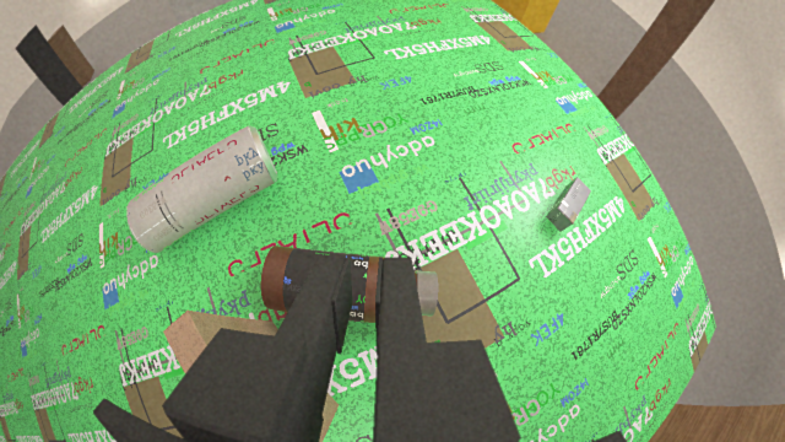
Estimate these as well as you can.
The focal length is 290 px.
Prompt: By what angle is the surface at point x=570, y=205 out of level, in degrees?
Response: 0°

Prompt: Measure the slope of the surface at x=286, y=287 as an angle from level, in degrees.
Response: 21°

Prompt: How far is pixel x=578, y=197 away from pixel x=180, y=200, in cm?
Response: 33.3 centimetres

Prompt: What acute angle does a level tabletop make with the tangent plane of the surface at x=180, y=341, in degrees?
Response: 0°

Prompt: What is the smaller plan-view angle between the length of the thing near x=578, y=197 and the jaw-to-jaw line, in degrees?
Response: 45°

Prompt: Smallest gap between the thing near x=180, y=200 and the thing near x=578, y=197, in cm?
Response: 23.6 centimetres

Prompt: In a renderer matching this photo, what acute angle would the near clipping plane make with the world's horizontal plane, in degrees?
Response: 21°

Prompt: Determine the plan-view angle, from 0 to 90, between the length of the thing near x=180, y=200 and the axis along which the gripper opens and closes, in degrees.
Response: 32°

